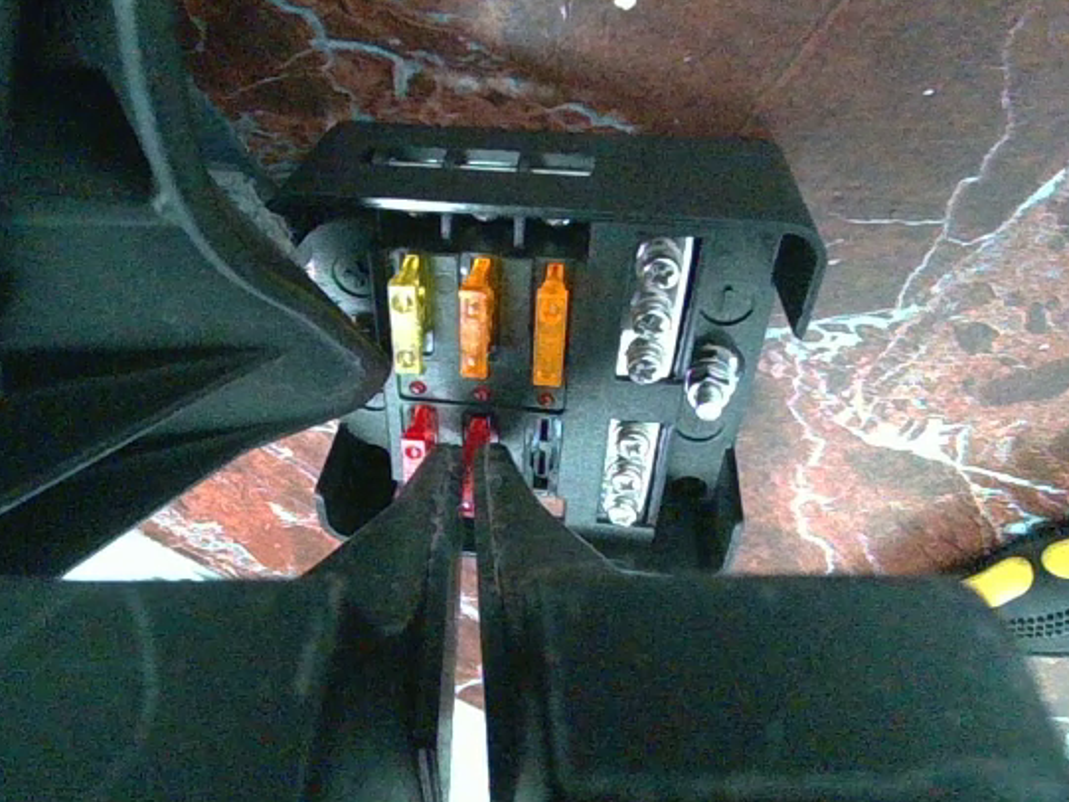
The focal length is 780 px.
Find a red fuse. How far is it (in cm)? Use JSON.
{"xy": [419, 437], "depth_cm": 15.0}
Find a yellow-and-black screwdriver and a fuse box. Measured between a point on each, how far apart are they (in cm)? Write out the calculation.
Yellow-and-black screwdriver: at (1044, 579), depth: about 17.0 cm
Fuse box: at (564, 289), depth: about 12.6 cm
Difference in the image plane: about 12.7 cm
Depth difference = 17.0 - 12.6 = 4.4 cm
Total distance = sqrt(difference in the image plane^2 + depth difference^2) = sqrt(12.7^2 + 4.4^2) = 13.4 cm
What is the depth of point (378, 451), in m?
0.180
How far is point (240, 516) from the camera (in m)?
0.226
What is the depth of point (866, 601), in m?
0.033
